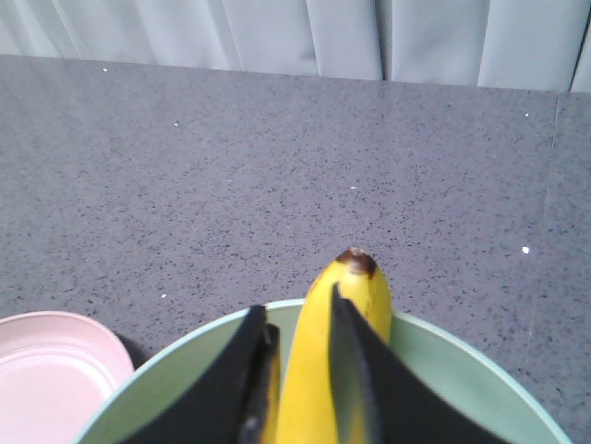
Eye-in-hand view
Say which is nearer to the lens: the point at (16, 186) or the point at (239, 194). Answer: The point at (239, 194).
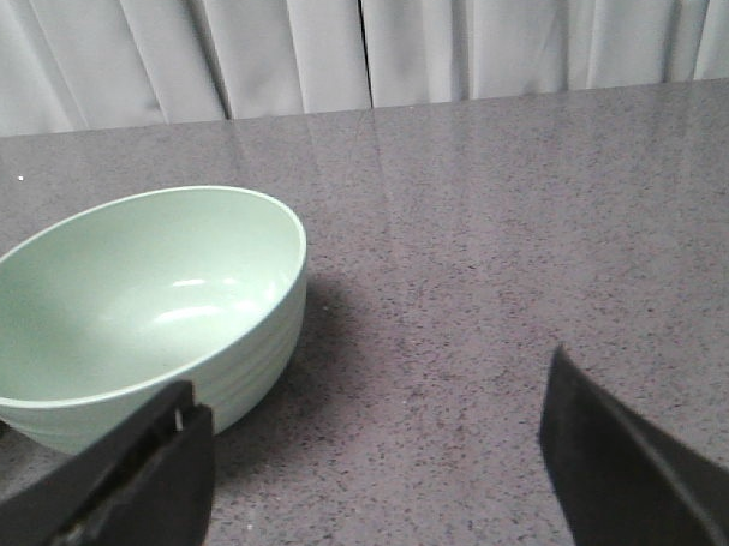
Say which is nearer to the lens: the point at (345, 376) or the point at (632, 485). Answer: The point at (632, 485).
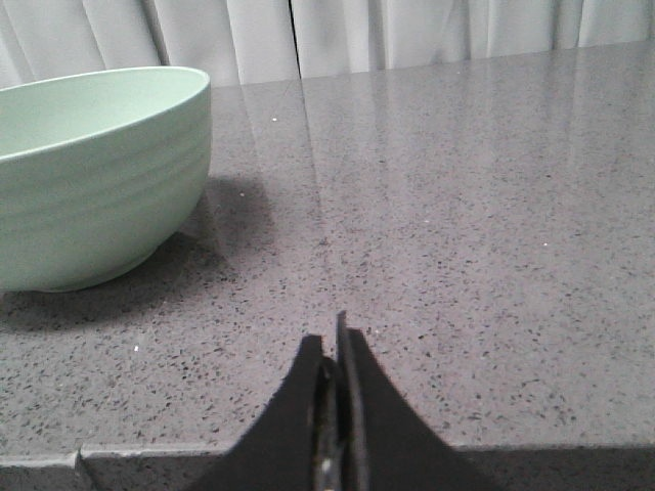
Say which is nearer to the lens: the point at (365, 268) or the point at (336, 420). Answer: The point at (336, 420).
